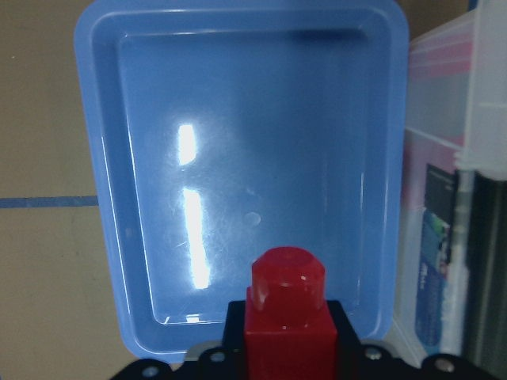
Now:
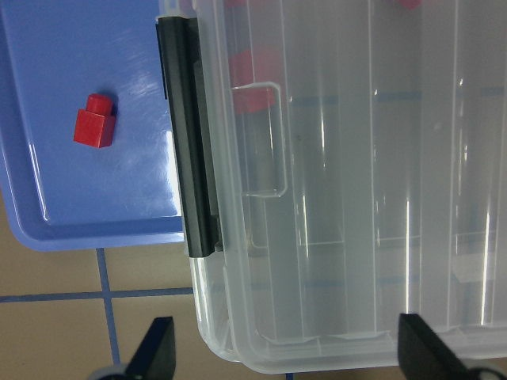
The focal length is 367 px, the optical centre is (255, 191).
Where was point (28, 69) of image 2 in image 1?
[151, 144]
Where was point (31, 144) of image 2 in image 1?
[146, 233]
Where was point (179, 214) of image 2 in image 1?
hidden
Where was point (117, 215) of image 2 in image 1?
hidden
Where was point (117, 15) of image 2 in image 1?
[273, 82]
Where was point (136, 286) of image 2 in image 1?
out of view
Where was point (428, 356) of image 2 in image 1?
on the gripper
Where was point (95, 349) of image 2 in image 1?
out of view
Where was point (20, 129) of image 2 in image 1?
[135, 217]
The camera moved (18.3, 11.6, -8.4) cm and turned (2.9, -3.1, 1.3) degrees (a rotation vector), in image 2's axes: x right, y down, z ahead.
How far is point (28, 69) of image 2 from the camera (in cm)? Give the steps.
Match in image 1: (151, 144)
Lens distortion: small
With the camera's turn undone = (151, 144) rotated by (-2.9, 3.1, -1.3) degrees = (172, 165)
Disparity in x = 172 - 28 = 144 px
Pixels from centre = 172 - 255 = -83 px
Depth = (focal length × move right - pixels from centre × move ahead) / disparity = (367 × 18.3 - (-83) × (-8.4)) / 144 = (6716.1 - 697.2) / 144 = 6018.9 / 144 = 41.8 cm
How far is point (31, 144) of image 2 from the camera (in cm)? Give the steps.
Match in image 1: (146, 233)
Lens distortion: small
With the camera's turn undone = (146, 233) rotated by (-2.9, 3.1, -1.3) degrees = (168, 253)
Disparity in x = 168 - 31 = 137 px
Pixels from centre = 168 - 255 = -87 px
Depth = (focal length × move right - pixels from centre × move ahead) / disparity = (367 × 18.3 - (-87) × (-8.4)) / 137 = (6716.1 - 730.8) / 137 = 5985.3 / 137 = 43.7 cm
